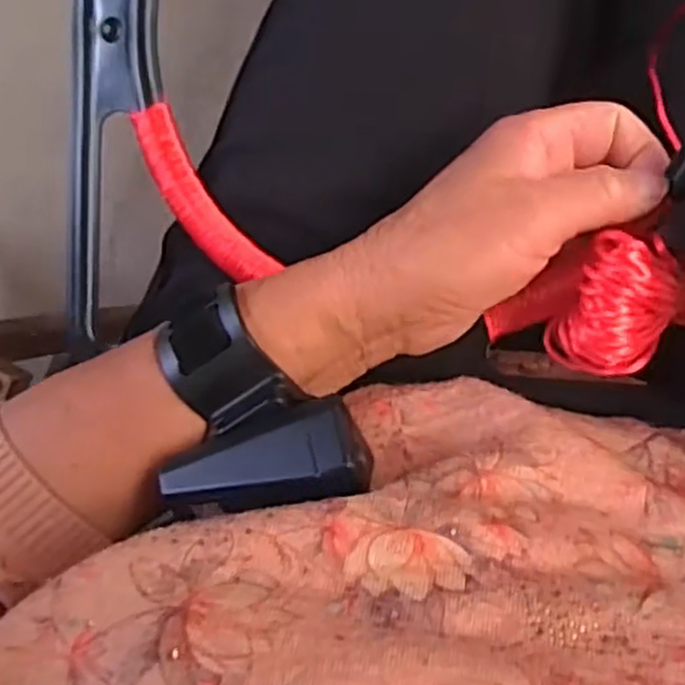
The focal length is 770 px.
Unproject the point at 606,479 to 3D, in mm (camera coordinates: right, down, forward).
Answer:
(91, 47, 262)

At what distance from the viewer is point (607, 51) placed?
1.287ft

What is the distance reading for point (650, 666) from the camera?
20.6 centimetres

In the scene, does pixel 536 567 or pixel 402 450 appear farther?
pixel 402 450

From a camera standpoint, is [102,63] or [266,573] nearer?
[266,573]

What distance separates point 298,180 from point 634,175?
0.508ft

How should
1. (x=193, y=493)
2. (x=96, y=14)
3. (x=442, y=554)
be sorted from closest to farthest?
(x=442, y=554)
(x=193, y=493)
(x=96, y=14)

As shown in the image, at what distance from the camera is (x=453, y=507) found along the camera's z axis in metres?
0.24

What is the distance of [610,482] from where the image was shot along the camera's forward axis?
26.1 cm

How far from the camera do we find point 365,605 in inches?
8.61

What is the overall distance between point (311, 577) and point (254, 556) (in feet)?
0.06

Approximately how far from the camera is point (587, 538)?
245 mm

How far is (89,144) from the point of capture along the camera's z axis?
0.38 meters

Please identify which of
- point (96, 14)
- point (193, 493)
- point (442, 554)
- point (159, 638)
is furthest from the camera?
point (96, 14)

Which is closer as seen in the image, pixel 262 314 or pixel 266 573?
pixel 266 573

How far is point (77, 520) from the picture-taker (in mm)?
290

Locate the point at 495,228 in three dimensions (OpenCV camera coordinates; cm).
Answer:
(5.2, -3.9, 26.1)

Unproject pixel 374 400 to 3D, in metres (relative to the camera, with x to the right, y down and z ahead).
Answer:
(0.013, 0.023, 0.306)

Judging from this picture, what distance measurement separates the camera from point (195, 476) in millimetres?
269

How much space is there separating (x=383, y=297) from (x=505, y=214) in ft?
0.17

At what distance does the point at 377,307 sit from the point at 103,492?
0.12m

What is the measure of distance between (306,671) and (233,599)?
0.108ft

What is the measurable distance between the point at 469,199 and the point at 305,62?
139mm
